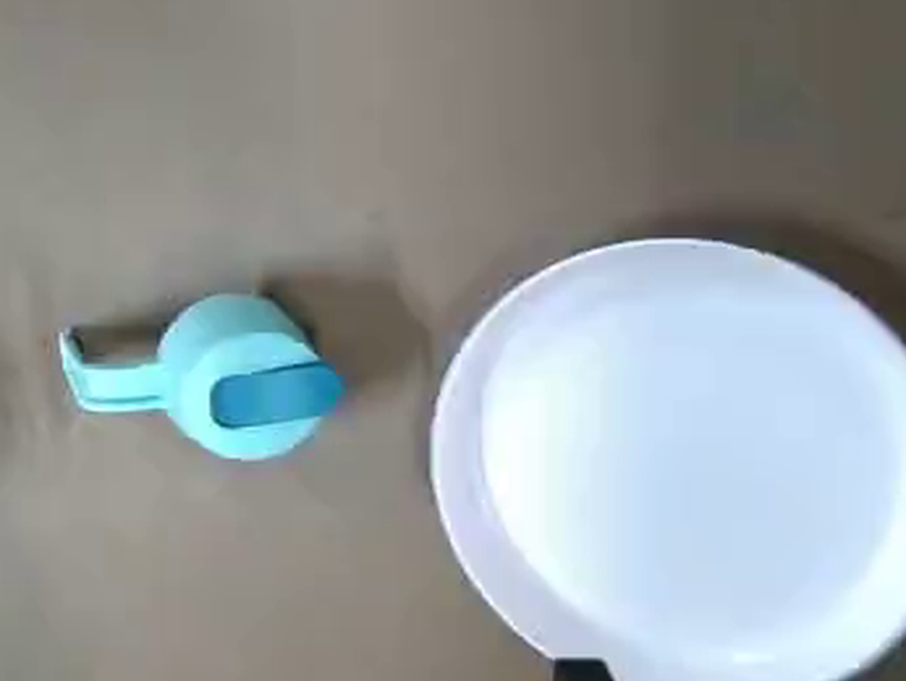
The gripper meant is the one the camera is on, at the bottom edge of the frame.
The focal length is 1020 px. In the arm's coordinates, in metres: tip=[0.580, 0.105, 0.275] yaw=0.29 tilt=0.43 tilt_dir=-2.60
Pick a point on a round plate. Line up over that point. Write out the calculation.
Round plate: pixel (695, 462)
Going straight down, the gripper lands at: (576, 321)
Offset right in the picture ≈ 0.047 m
Offset up in the picture ≈ -0.052 m
Picture right, in the arm's axes = (cos(yaw), sin(yaw)) = (cos(0.29), sin(0.29)) = (0.958, 0.286)
Picture up, in the arm's axes = (-sin(yaw), cos(yaw)) = (-0.286, 0.958)
Move = offset right · picture right + offset up · picture up = 0.047 · (0.958, 0.286) + (-0.052) · (-0.286, 0.958) = (0.060, -0.036) m
Goal = tip + move = (0.580, 0.105) + (0.060, -0.036) = (0.640, 0.069) m
Length of the move = √(0.060² + (-0.036)²) = 0.070 m
Already lined up (within 0.02 m)? 0.070 ≥ 0.02, so no
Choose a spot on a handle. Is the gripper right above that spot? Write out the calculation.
Handle: pixel (108, 388)
Going straight down, the gripper lands at: (576, 321)
Offset right in the picture ≈ -0.182 m
Offset up in the picture ≈ -0.034 m
Picture right, in the arm's axes = (cos(yaw), sin(yaw)) = (cos(0.29), sin(0.29)) = (0.958, 0.286)
Picture up, in the arm's axes = (-sin(yaw), cos(yaw)) = (-0.286, 0.958)
Move = offset right · picture right + offset up · picture up = -0.182 · (0.958, 0.286) + (-0.034) · (-0.286, 0.958) = (-0.165, -0.085) m
Goal = tip + move = (0.580, 0.105) + (-0.165, -0.085) = (0.415, 0.020) m
Length of the move = √((-0.165)² + (-0.085)²) = 0.186 m
Lined up (within 0.02 m)? 0.186 ≥ 0.02, so no
